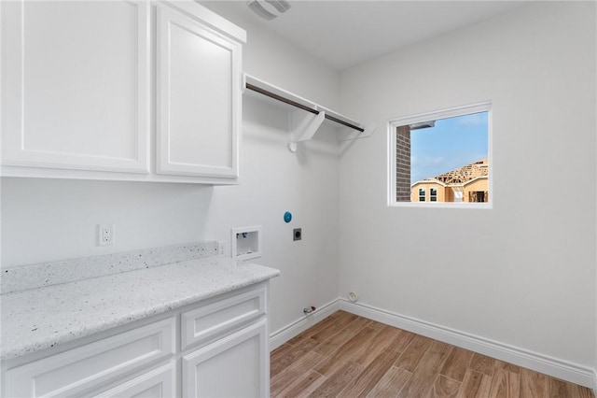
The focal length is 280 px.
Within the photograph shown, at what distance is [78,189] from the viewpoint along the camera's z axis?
1.37 metres

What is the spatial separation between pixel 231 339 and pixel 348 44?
253cm

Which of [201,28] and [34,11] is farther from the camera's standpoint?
[201,28]

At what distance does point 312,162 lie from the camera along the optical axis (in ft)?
9.16

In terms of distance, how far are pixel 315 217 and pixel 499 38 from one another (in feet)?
6.78

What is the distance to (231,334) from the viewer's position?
134cm

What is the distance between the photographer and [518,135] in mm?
2105

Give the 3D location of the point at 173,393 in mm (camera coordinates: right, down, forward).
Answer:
(-498, 772, 1131)

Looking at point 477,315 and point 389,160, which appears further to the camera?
point 389,160

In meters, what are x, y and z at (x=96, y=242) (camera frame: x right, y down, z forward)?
(-1.01, 0.22, 1.43)

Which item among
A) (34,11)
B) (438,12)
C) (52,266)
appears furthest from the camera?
(438,12)

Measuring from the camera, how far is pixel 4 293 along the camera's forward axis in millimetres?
1168

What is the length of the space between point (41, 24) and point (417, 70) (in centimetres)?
260

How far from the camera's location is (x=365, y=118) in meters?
2.92

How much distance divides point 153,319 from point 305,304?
5.97 ft

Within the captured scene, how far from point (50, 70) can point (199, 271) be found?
106 cm

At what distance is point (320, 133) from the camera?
9.41 feet

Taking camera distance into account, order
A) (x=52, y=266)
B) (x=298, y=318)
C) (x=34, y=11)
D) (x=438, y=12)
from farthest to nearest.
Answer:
(x=298, y=318) > (x=438, y=12) > (x=52, y=266) > (x=34, y=11)

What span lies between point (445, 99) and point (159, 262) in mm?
2521

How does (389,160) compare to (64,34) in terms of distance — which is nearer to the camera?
(64,34)

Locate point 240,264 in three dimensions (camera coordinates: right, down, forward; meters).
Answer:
(-0.34, 0.39, 1.67)

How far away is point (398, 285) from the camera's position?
2732 millimetres

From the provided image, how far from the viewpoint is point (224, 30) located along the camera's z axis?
1596mm
